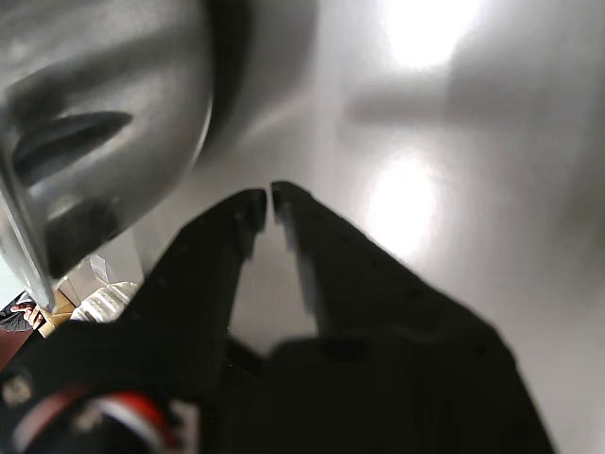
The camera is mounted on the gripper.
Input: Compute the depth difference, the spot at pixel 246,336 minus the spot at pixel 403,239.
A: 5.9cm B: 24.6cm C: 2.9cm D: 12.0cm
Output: D: 12.0cm
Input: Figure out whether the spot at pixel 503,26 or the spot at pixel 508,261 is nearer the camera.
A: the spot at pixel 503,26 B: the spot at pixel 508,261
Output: A: the spot at pixel 503,26
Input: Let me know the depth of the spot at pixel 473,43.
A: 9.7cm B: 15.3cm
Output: A: 9.7cm
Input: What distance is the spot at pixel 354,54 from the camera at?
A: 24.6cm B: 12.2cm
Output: B: 12.2cm
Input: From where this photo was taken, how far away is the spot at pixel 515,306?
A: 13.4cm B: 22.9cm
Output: A: 13.4cm
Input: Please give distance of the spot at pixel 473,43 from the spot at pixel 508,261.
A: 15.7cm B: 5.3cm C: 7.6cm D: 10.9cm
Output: C: 7.6cm
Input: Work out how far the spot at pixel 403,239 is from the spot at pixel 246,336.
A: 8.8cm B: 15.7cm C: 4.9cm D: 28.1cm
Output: B: 15.7cm
